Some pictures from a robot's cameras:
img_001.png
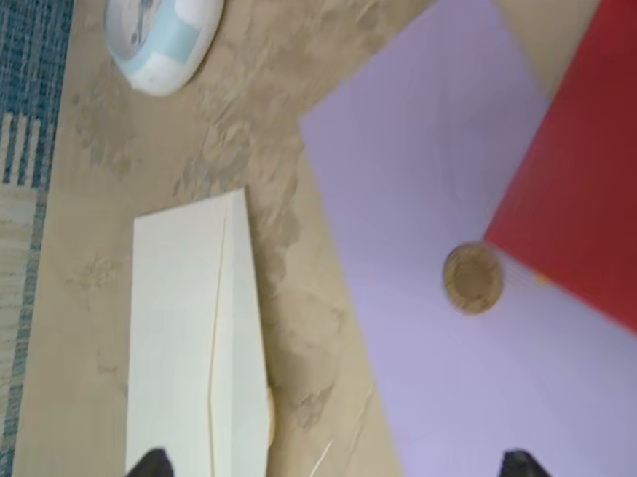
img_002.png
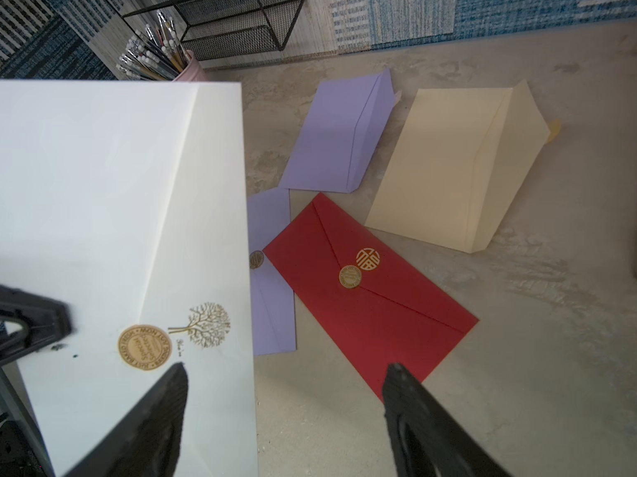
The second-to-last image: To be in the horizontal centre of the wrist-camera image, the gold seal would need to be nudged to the left.
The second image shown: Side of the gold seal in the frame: left.
